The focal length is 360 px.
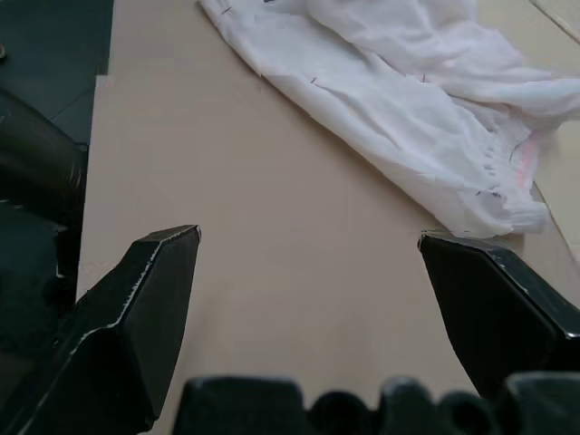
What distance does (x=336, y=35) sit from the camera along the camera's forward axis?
13.00 inches

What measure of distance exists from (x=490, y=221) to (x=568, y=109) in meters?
0.179

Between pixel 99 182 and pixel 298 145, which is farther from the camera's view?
pixel 298 145

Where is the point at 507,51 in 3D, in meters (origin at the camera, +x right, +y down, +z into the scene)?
(0.214, -0.160, 0.340)

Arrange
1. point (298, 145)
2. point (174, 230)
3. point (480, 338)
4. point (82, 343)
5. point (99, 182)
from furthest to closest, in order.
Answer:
point (298, 145) → point (99, 182) → point (174, 230) → point (480, 338) → point (82, 343)

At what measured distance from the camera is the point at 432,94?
286mm

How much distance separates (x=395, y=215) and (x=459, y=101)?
0.149 m

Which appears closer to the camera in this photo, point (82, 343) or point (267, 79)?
point (82, 343)

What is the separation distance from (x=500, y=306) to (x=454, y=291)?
0.054 ft

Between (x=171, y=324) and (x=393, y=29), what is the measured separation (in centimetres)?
34.1

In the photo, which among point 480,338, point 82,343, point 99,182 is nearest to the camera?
point 82,343

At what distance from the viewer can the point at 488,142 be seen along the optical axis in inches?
11.64

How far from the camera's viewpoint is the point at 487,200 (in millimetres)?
252

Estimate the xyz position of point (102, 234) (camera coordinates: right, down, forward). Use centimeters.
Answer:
(-9.4, 0.9, 18.3)

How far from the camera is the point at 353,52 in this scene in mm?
324

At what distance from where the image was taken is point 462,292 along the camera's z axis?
0.079 meters

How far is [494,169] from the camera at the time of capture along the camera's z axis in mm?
275

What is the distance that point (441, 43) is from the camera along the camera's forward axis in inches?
13.07

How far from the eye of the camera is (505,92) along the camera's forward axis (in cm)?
31.6

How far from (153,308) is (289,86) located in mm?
245

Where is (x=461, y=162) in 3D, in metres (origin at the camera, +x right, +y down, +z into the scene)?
(0.130, -0.040, 0.262)

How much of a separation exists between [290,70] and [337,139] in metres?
0.067

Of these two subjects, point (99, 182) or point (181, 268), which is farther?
point (99, 182)
